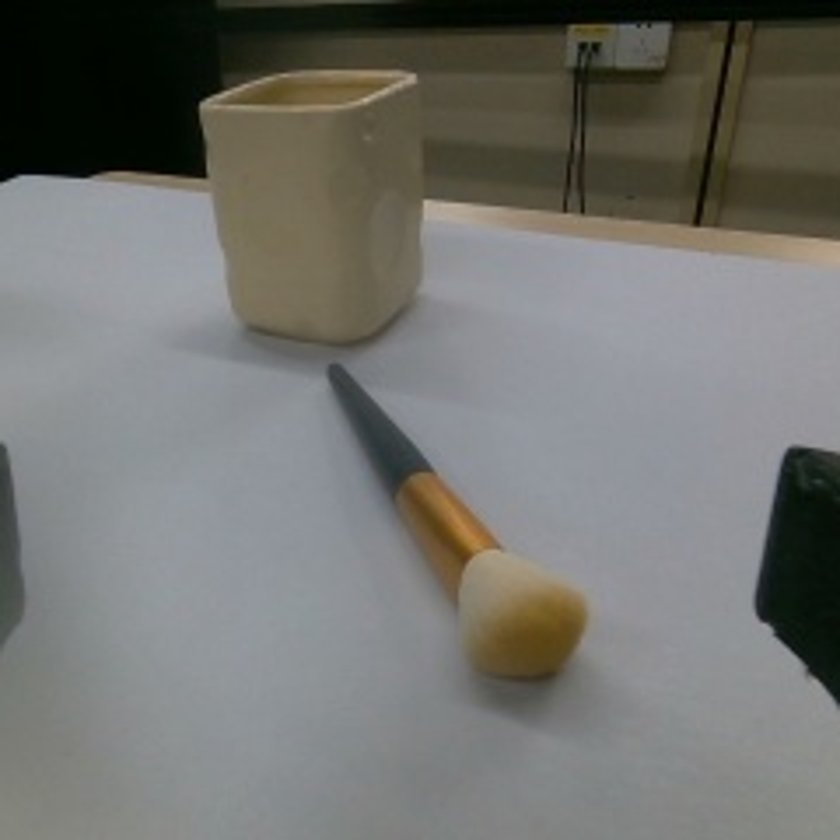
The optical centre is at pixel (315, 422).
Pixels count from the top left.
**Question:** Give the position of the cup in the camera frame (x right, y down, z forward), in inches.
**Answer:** (-0.1, -4.6, 11.9)

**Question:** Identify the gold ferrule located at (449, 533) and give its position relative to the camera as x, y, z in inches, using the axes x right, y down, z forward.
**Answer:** (1.5, 1.3, 8.7)

